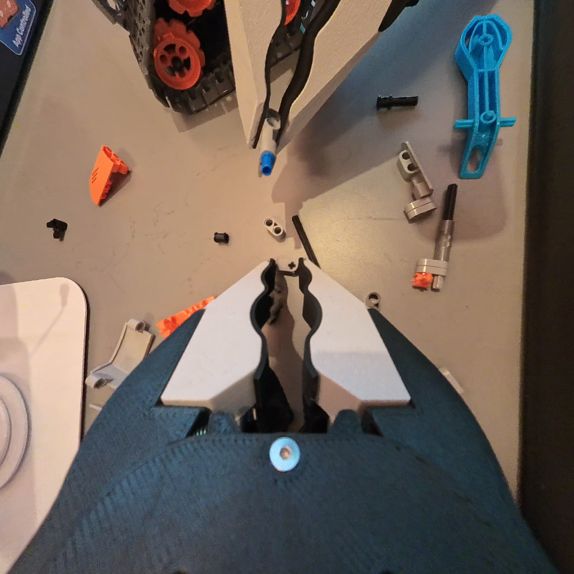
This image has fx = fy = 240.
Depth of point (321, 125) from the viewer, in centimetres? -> 16.5
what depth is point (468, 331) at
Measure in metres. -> 0.132
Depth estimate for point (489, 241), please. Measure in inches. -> 5.3
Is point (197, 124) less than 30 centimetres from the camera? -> yes
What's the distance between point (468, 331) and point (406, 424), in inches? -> 4.0
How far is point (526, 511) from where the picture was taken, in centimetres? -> 11.1
